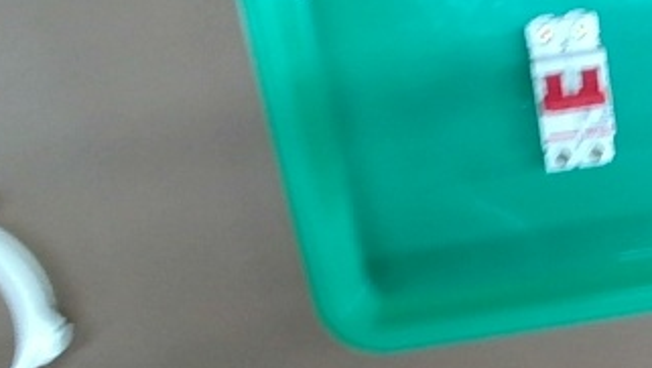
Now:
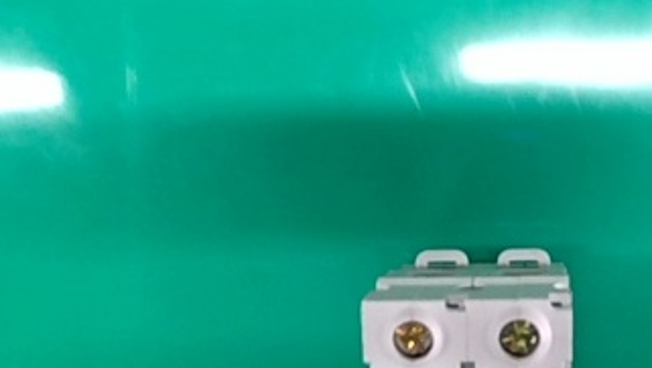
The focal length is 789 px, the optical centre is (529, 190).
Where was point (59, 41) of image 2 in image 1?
out of view
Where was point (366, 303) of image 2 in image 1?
[522, 25]
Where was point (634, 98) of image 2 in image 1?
out of view
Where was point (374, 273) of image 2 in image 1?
[511, 30]
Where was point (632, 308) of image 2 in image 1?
[615, 23]
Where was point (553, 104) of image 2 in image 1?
out of view
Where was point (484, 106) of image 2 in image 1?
out of view
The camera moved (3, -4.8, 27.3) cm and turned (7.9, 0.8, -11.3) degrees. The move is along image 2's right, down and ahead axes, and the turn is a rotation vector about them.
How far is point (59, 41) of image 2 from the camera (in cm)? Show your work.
Match in image 1: out of view, so can't triangulate
Estimated depth ≈ 17.2 cm
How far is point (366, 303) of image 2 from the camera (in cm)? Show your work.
Match in image 1: (522, 25)
Lens distortion: small
Without the rotation = (522, 25) rotated by (-7.9, -0.8, 11.3) degrees = (533, 136)
Disparity in x = 533 - 366 = 167 px
Pixels from centre = 533 - 529 = 4 px
Depth = (focal length · move right - pixels from centre · move ahead) / disparity = (789 · 3 - 4 · 27.3) / 167 = (2367 - 109.2) / 167 = 2257.8 / 167 = 13.5 cm
